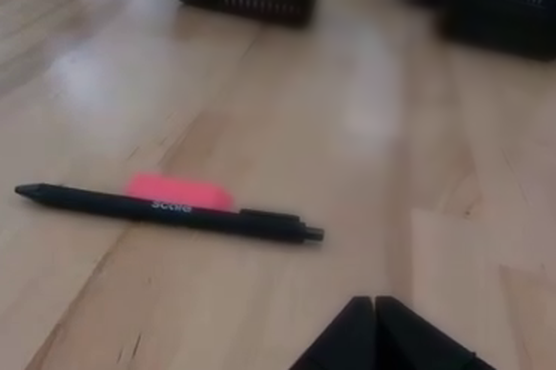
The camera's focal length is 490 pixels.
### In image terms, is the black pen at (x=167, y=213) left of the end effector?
yes

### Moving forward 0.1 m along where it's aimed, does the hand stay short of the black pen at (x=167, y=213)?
yes

